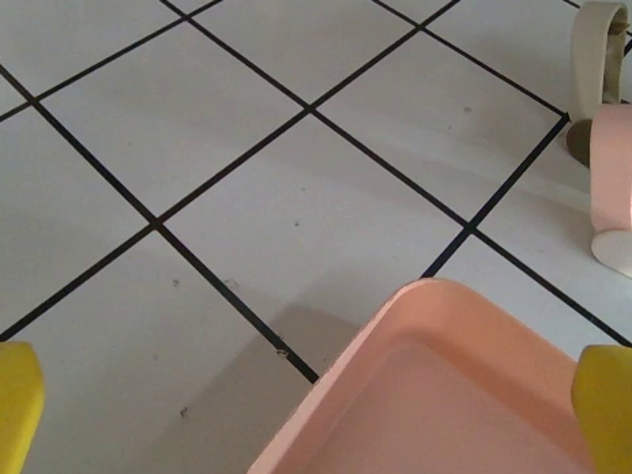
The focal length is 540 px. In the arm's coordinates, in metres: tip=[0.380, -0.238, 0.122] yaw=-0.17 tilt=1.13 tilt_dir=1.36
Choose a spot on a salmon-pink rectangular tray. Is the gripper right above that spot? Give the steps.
Salmon-pink rectangular tray: at (443, 402)
Where the gripper would land: (284, 467)
Gap right in the image ≈ 0.060 m
Gap up in the image ≈ 0.025 m
Image right, in the arm's axes = (cos(yaw), sin(yaw)) = (cos(-0.17), sin(-0.17)) = (0.986, -0.169)
Image up, in the arm's axes = (-sin(yaw), cos(yaw)) = (0.169, 0.986)
Move = gap right × image right + gap up × image up = 0.060 × (0.986, -0.169) + 0.025 × (0.169, 0.986) = (0.063, 0.015) m
Goal = tip + move = (0.380, -0.238) + (0.063, 0.015) = (0.443, -0.223) m
Length of the move = √(0.063² + 0.015²) = 0.065 m
Lined up (within 0.02 m)? 0.065 ≥ 0.02, so no
